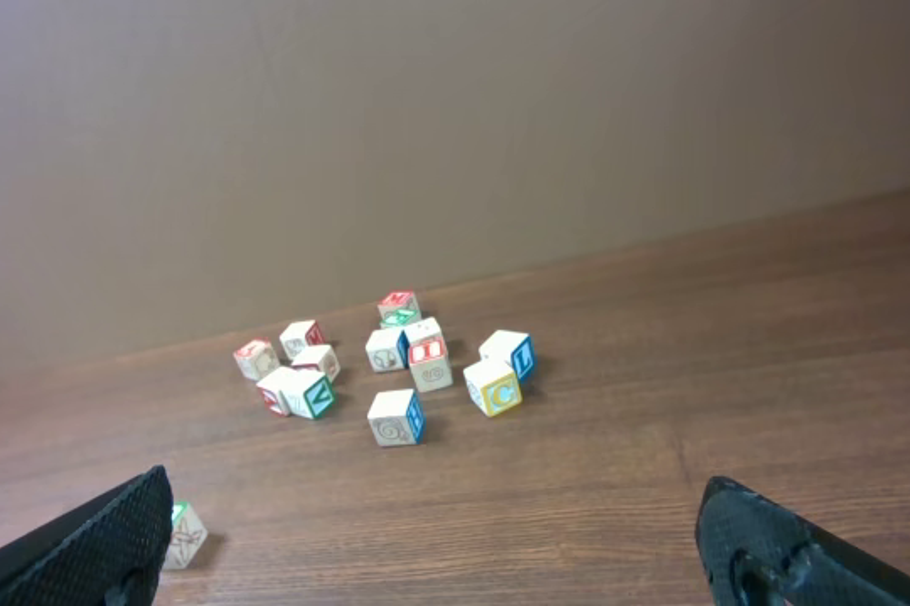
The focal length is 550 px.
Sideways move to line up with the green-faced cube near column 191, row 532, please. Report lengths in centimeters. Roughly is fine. Left by 17 centimeters
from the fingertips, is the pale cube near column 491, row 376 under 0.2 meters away No
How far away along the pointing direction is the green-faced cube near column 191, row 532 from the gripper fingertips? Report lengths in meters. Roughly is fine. Approx. 0.20 meters
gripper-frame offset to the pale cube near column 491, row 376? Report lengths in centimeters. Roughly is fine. Right by 4 centimeters, down by 14 centimeters, forward by 27 centimeters
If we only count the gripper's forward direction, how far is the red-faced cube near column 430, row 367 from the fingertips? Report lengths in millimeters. Approx. 314 millimeters
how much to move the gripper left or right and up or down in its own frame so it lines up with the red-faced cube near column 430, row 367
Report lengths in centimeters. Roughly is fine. Left by 1 centimeter and down by 16 centimeters
